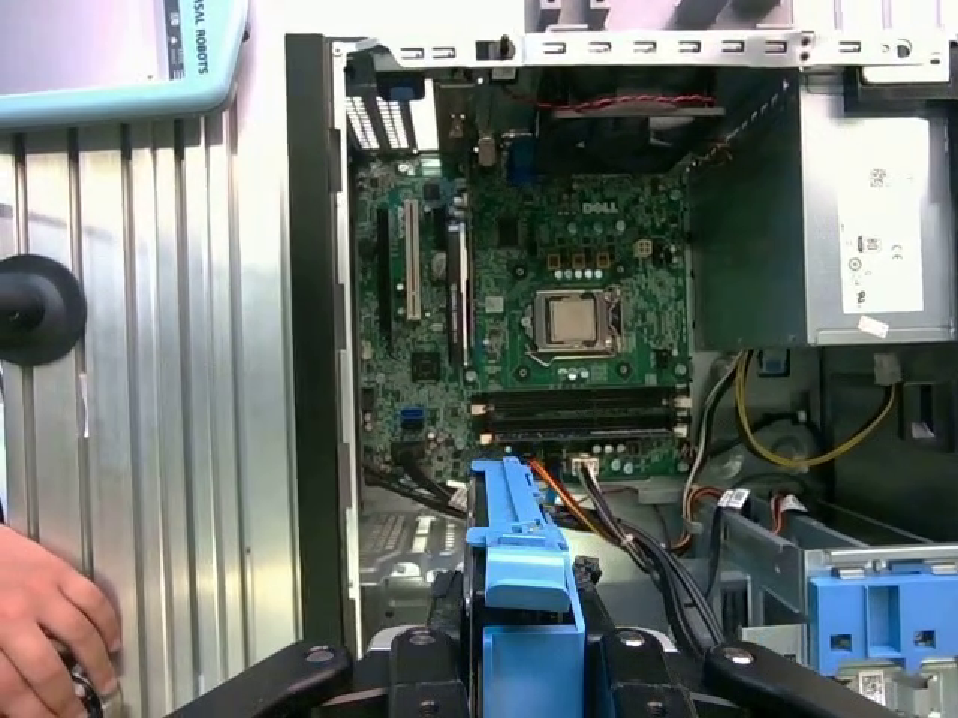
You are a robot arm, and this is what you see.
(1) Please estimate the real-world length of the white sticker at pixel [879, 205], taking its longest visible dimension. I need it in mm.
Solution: 89 mm
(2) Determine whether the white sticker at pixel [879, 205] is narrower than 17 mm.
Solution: nope
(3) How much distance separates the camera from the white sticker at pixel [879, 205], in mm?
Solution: 302 mm
